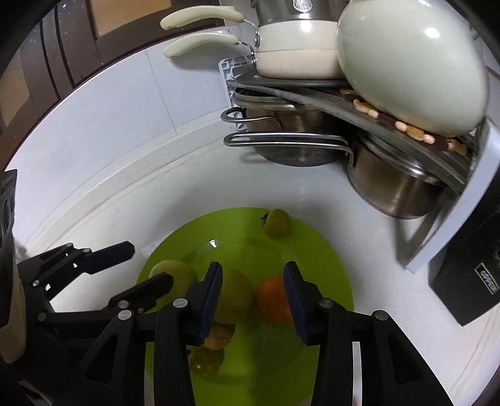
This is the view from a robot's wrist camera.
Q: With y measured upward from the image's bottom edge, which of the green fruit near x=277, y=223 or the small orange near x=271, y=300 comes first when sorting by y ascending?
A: The small orange
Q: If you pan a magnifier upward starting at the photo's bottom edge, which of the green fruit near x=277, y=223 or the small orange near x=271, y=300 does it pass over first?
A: The small orange
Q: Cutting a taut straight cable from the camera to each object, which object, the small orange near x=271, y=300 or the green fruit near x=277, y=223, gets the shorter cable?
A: The small orange
